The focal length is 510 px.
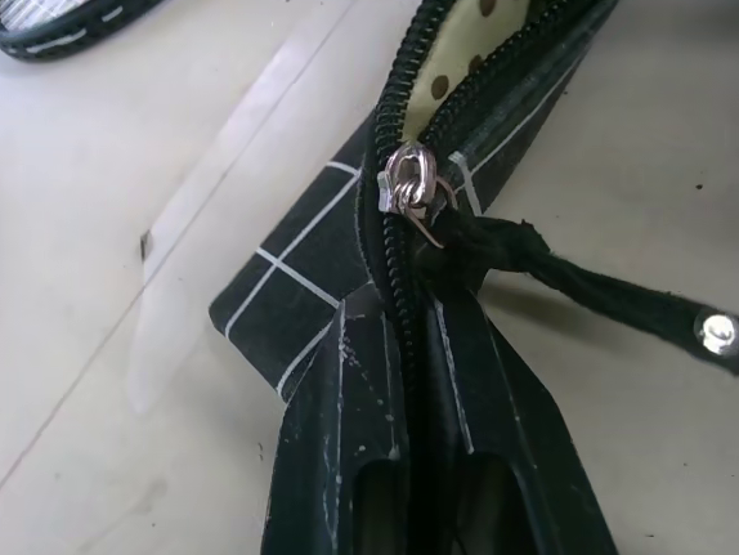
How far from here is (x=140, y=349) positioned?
178 mm

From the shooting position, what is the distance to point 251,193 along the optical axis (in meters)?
0.192

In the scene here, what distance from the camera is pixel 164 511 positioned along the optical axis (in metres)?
0.144

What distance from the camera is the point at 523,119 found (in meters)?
0.089

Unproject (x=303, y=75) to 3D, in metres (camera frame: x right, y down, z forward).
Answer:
(-0.028, -0.084, 0.209)

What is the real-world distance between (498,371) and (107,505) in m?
0.144

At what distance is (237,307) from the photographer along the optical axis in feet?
0.480

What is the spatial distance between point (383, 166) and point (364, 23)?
0.153m

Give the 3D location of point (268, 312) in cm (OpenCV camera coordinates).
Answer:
(-2.7, 0.9, 13.7)

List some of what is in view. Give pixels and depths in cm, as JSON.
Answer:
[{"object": "black pull strap", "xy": [612, 292], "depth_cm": 7.4}]

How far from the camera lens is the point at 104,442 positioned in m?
0.165

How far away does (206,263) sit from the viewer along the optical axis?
7.29 inches

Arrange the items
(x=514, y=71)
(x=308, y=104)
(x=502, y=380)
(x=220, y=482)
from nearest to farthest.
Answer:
(x=502, y=380) < (x=514, y=71) < (x=220, y=482) < (x=308, y=104)

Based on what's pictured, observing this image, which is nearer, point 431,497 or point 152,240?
point 431,497

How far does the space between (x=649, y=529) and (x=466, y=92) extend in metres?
0.087

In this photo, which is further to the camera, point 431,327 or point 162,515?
point 162,515

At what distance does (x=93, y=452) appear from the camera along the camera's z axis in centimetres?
16.5
